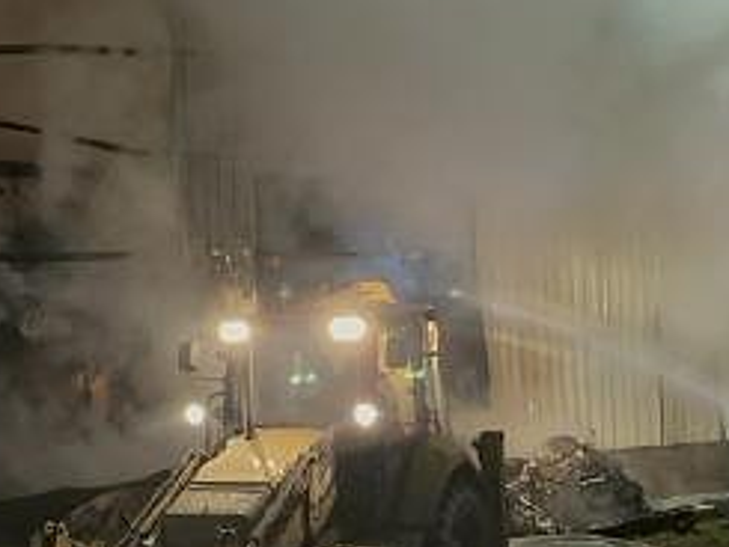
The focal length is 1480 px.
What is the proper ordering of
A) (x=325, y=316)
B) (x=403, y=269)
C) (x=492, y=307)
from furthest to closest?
(x=492, y=307) > (x=403, y=269) > (x=325, y=316)

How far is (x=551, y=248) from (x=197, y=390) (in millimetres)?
6366

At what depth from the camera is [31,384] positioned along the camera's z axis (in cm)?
1403

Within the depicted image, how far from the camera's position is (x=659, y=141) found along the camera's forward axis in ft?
49.8

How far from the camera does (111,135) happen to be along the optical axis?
555 inches

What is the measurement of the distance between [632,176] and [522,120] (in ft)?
6.31

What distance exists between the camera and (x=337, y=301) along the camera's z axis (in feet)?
31.3

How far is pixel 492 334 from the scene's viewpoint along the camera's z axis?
51.7 ft

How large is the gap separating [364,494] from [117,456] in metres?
5.54

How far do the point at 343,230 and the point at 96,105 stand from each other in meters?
2.71

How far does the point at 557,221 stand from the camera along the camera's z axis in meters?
15.7

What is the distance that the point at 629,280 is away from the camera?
16130 millimetres

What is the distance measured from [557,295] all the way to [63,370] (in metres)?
5.30

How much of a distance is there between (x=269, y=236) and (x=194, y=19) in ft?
6.68

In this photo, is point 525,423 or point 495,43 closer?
point 495,43

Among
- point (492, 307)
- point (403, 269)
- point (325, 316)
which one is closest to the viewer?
point (325, 316)

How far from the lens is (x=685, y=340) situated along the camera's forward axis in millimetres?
16422

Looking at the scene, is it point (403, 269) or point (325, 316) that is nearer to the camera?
point (325, 316)

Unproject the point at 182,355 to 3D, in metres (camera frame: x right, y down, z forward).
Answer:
(-1.18, 0.53, 9.60)

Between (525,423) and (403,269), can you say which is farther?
(525,423)

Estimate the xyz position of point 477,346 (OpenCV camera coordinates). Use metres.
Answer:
(1.19, 0.77, 15.71)

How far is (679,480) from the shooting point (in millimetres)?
15852

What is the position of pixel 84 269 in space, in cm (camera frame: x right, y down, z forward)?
(-267, -4, 1409)
